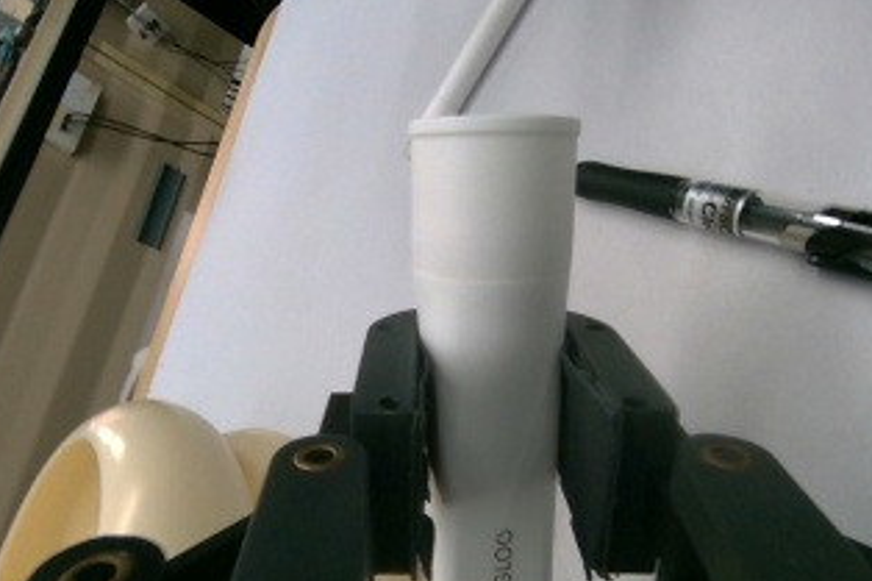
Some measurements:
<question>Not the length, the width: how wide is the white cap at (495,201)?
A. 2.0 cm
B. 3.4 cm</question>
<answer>A. 2.0 cm</answer>
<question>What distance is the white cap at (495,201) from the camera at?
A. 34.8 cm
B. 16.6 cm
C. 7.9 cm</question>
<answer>C. 7.9 cm</answer>
